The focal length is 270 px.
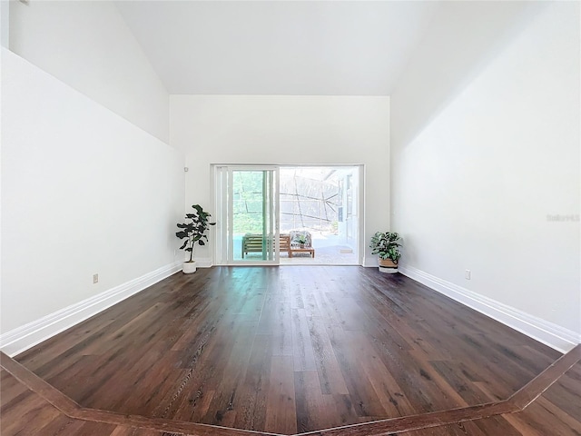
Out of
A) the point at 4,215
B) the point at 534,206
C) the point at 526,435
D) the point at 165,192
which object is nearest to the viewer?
the point at 526,435

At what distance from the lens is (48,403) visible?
1485mm

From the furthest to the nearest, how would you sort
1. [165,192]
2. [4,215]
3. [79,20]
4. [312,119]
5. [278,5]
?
[312,119]
[165,192]
[278,5]
[79,20]
[4,215]

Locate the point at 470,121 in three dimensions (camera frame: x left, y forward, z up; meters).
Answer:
(-2.16, 3.21, 1.16)

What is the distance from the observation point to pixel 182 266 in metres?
5.27

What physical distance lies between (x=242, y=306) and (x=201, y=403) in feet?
5.46

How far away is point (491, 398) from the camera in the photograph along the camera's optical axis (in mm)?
1557

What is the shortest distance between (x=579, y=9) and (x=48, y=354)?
16.0ft

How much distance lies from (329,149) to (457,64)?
2588 mm

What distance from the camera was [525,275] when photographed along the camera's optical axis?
8.23 ft

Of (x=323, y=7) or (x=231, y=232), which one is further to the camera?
(x=231, y=232)

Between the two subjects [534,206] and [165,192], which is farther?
[165,192]

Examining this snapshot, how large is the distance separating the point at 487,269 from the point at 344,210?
6866 mm

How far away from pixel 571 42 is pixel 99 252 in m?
4.87

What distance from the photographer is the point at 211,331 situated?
8.10ft

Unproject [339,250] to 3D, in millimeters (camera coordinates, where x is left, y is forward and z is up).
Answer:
(-1544, 8516, -1024)

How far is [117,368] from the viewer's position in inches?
73.3

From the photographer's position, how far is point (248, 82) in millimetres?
5230

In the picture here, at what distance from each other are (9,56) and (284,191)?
9.82m

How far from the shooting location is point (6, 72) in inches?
79.9

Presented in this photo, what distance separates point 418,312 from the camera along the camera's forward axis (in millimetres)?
3004

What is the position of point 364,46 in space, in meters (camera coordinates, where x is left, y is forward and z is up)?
(-1.24, 4.51, 2.88)

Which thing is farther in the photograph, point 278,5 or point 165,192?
point 165,192
